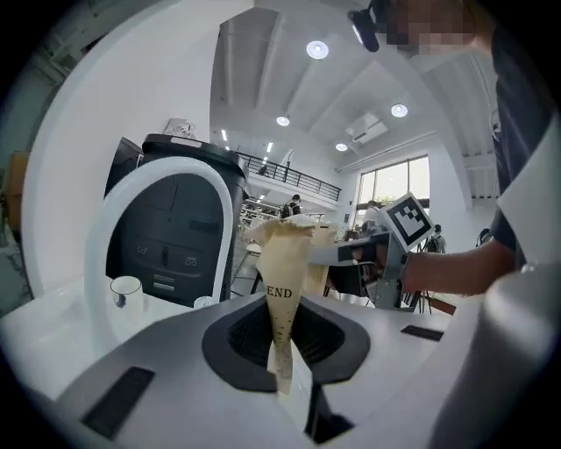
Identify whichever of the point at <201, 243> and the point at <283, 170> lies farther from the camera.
point at <283, 170>
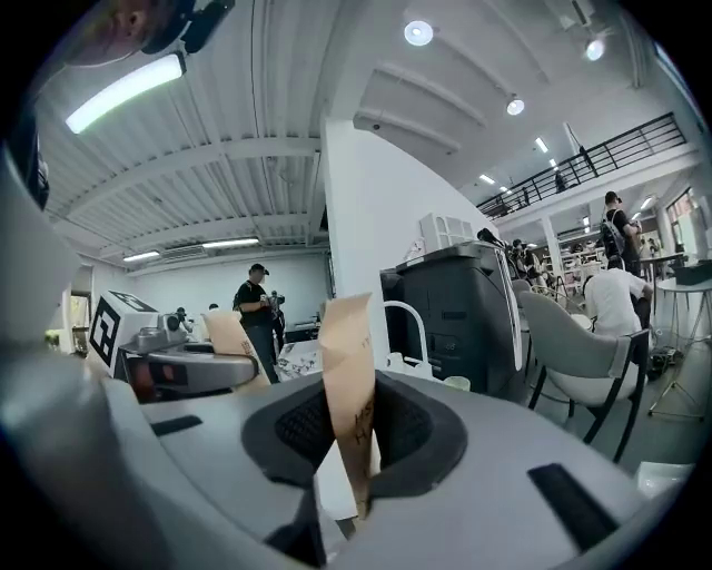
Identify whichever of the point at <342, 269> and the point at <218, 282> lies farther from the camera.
point at <218, 282>
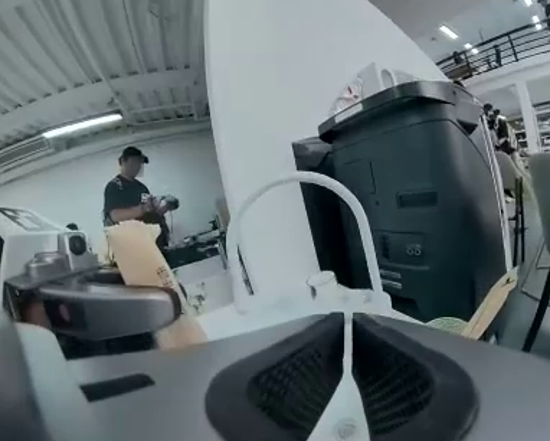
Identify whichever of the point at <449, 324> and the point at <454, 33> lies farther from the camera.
point at <454, 33>
